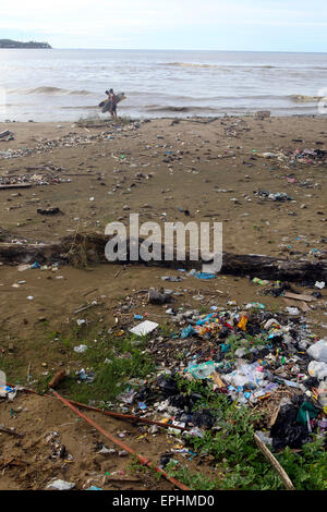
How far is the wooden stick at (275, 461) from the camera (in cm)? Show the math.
Endpoints: (254, 433), (292, 490)
Physical span ≈ 36.4 cm
Apparent span = √((292 - 254)² + (490 - 433)²) = 69 px
Focal length ≈ 390 px
Depth = focal length · physical span / apparent span = 390 · 36.4 / 69 = 205.7 cm
